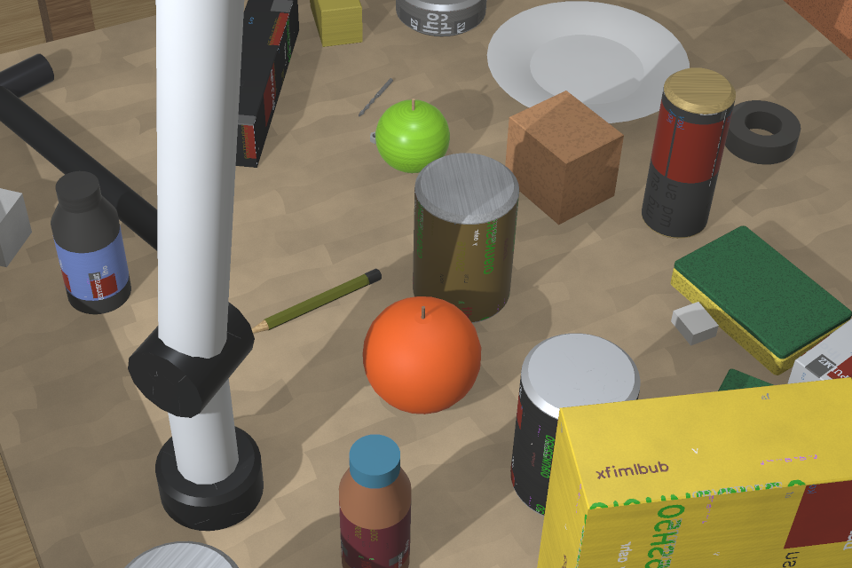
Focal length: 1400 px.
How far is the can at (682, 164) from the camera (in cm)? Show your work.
Real size ≈ 13.8 cm
Edges: (667, 236), (704, 69)
Size in the image = √((704 - 667)² + (236 - 69)²) = 171 px
Distance = focal length · real size / size in the image = 1400 · 13.8 / 171 = 113.0 cm
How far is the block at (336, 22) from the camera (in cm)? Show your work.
Real size ≈ 4.1 cm
Edges: (315, 23), (361, 22)
Size in the image = √((361 - 315)² + (23 - 22)²) = 46 px
Distance = focal length · real size / size in the image = 1400 · 4.1 / 46 = 124.8 cm
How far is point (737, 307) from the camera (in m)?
1.025
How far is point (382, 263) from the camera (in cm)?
108.4
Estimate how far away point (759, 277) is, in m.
1.047
